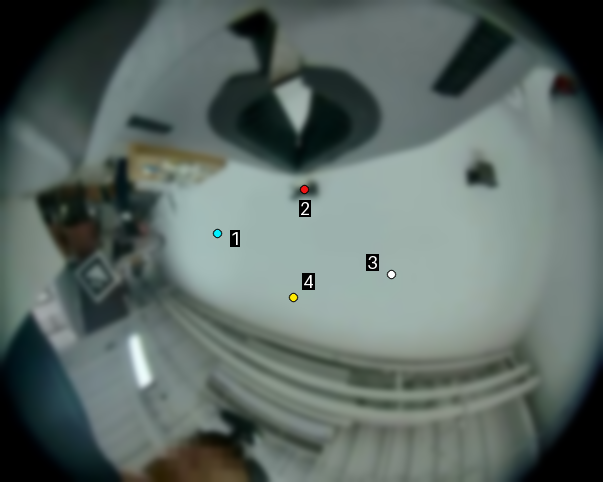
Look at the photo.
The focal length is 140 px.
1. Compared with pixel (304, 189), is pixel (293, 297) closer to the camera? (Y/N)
N
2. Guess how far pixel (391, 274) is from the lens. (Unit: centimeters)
That's 79.5 cm.
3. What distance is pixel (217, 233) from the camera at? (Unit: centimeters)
142.0 cm.
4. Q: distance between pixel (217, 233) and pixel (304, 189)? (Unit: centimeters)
Just about 112.1 cm.
